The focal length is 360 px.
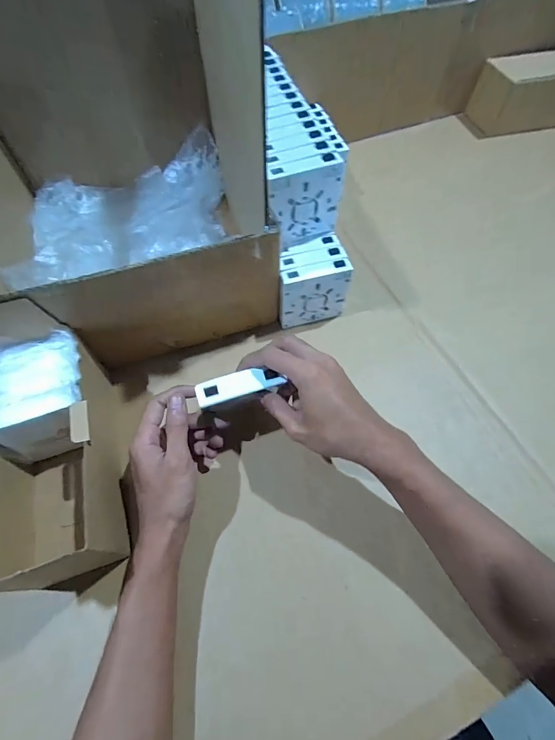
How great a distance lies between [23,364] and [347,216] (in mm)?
509

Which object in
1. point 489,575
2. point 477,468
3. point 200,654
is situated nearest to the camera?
point 489,575

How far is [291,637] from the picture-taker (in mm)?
322

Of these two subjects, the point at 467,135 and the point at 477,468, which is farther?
the point at 467,135

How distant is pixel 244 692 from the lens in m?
0.302

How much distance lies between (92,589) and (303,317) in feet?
1.217

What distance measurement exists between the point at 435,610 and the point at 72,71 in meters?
0.725

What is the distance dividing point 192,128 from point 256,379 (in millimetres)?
418

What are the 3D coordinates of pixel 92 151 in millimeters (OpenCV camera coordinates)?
(-265, -313, 515)

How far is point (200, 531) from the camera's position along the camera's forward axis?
1.638 feet

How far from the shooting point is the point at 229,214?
591 mm

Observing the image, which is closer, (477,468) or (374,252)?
(477,468)

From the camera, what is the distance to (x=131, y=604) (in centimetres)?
28.0

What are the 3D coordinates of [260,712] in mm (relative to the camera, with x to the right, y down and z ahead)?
(-14, 282, 296)

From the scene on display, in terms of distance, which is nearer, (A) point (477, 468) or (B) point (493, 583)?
(B) point (493, 583)

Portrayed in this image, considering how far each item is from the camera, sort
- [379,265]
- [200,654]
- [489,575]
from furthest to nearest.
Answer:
[379,265], [200,654], [489,575]

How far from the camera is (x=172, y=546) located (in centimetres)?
30.4

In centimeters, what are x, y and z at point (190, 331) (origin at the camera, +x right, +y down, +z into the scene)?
(-10.8, -4.8, 44.5)

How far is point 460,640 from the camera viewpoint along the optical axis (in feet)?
1.031

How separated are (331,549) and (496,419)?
244mm

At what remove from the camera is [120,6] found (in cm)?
42.1

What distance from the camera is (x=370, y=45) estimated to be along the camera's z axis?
0.587m

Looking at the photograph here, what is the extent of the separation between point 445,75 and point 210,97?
0.471 m
